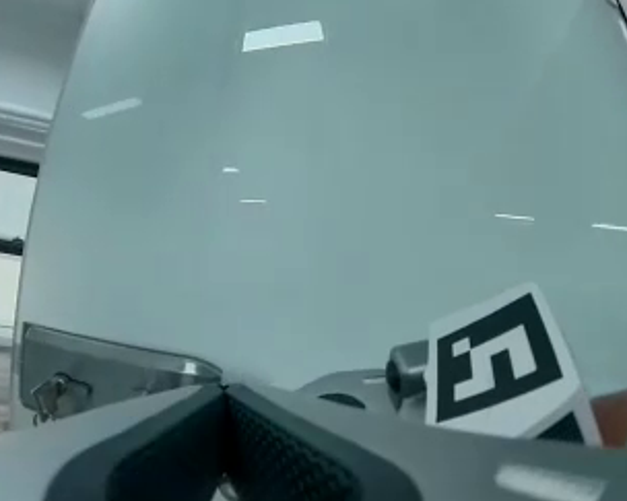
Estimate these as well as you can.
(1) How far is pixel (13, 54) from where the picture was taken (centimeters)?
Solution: 144.4 cm
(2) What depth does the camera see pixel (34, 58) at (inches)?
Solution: 62.0 in
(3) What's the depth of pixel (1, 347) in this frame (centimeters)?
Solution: 164.5 cm
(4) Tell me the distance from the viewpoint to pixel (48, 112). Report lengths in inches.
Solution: 68.6 in
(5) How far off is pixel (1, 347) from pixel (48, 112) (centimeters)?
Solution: 204.7 cm
